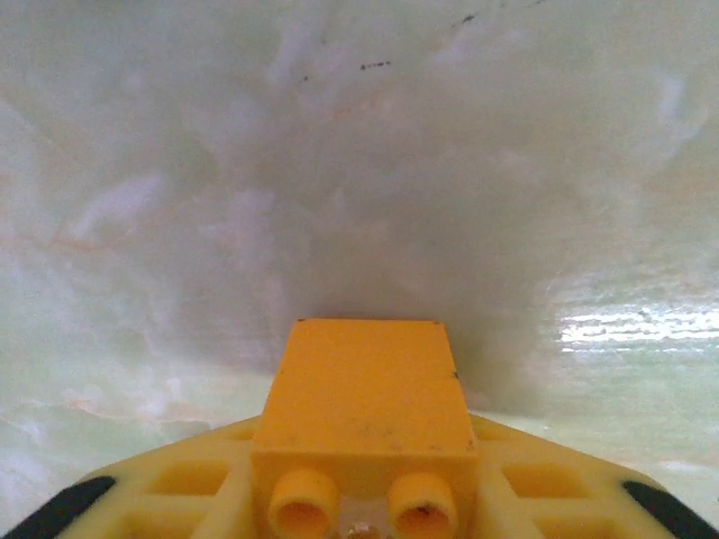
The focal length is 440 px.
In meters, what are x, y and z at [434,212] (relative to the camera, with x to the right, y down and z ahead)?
(0.015, -0.011, 0.086)

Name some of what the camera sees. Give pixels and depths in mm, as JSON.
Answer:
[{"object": "yellow brick", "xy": [364, 389], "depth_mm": 74}]

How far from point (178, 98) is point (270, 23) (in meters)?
0.024

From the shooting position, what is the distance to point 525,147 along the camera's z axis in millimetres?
79

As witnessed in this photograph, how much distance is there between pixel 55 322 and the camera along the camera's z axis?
0.382ft

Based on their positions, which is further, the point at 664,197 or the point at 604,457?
the point at 604,457

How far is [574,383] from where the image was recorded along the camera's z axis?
0.307ft

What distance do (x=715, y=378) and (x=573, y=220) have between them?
4.4 cm

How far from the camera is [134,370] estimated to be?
0.117 metres

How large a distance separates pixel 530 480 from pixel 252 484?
4.4cm

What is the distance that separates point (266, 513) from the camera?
6.6 centimetres

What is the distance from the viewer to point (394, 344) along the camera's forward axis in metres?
0.087

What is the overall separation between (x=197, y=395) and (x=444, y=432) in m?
0.076

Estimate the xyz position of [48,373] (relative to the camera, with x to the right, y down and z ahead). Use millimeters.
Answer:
(-88, 30, 124)

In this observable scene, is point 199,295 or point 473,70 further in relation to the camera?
point 199,295

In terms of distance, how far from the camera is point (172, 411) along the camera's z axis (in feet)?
0.394

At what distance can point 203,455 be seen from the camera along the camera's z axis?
71 millimetres
